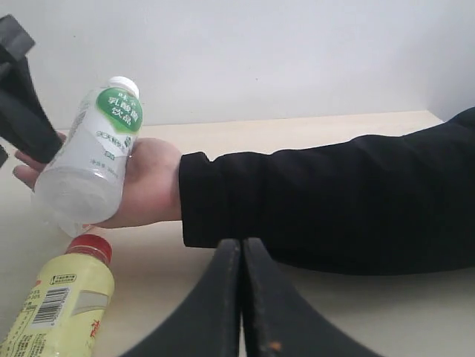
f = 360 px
Query: Side of the dark sleeve @ (369, 204) with respect to the end effector: left or right? Answer in JSON.
Result: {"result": "right"}
Query: Would the gripper still be short of the yellow bottle @ (58, 320) after advancing 7.4 inches in the direction it points? Answer in JSON.
Result: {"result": false}
Query: Along the approach direction, how far must the gripper still advance to reach the dark sleeve @ (369, 204)? Give it in inches. Answer in JSON.
Result: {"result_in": 6.0}
Query: In order to align with the yellow bottle @ (58, 320), should the arm translate left or right? Answer in JSON.
Result: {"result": "left"}
